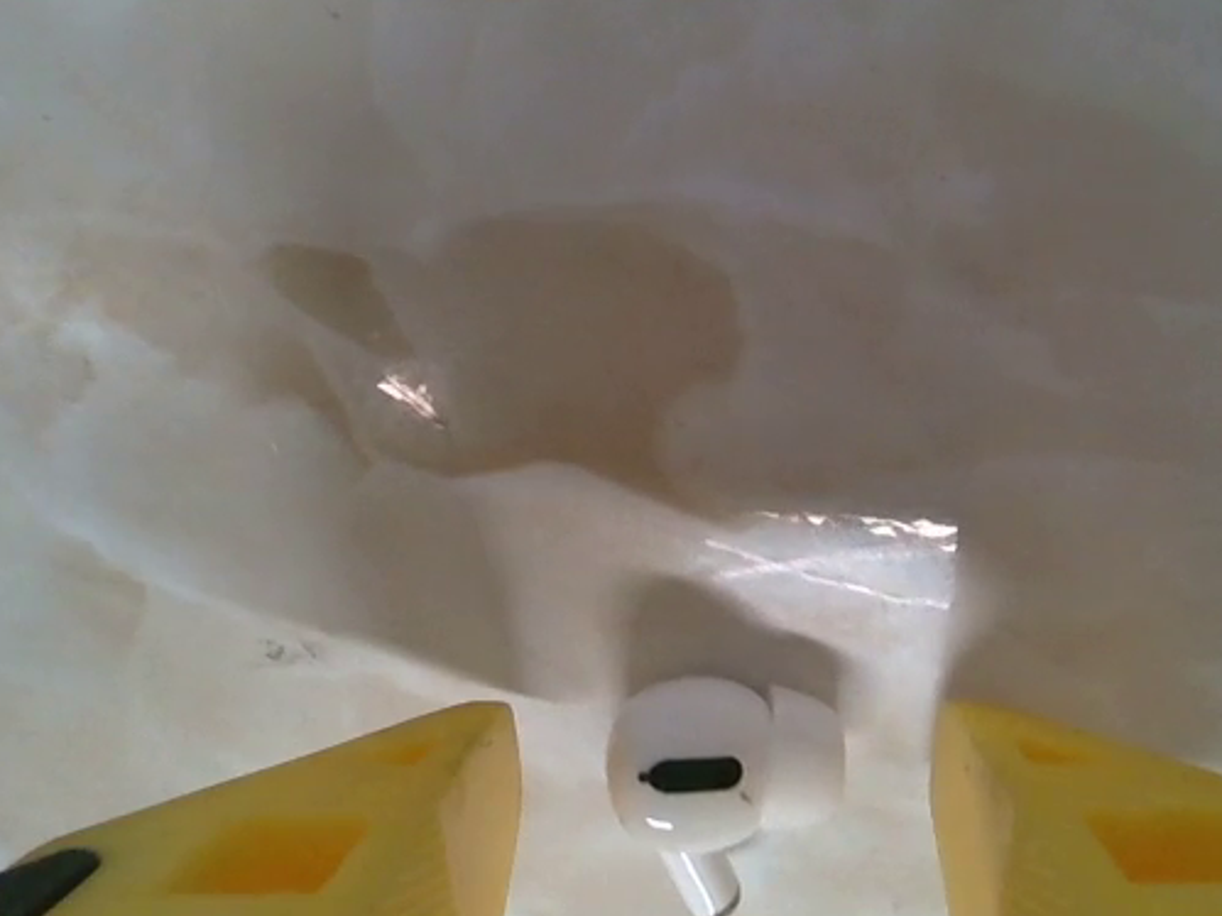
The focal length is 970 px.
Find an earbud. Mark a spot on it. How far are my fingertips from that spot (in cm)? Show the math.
Where the fingertips would meet: at (727, 749), depth ≈ 9.3 cm
Earbud: at (711, 765), depth ≈ 8.6 cm
Forward = object depth − fingertip depth = 8.6 − 9.3 = -0.7 cm
Right of the fingertips ≈ -0.1 cm
Down from the fingertips ≈ -0.1 cm
Total distance = √(forward² + right² + down²) = √((-0.7)² + (-0.1)² + (-0.1)²) = 0.7 cm
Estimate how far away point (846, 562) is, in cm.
8.7
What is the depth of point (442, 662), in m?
0.100
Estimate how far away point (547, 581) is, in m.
0.093
